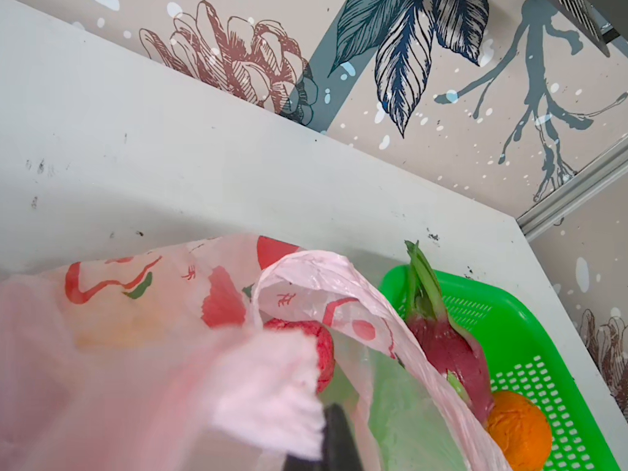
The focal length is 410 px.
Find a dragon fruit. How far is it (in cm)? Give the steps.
Location: (453, 352)
Opposite edges: (407, 277), (490, 411)
Span in pixels = √((490 - 407)² + (411 - 277)²) = 158 px
Actual span ≈ 14.0 cm
Distance from the camera = focal length × actual span / span in pixels = 410 × 14.0 / 158 = 36.3 cm
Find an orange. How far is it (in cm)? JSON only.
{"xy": [518, 425], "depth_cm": 41.0}
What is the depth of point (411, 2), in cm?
57.5
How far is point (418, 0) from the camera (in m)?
0.573
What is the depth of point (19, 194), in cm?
33.7
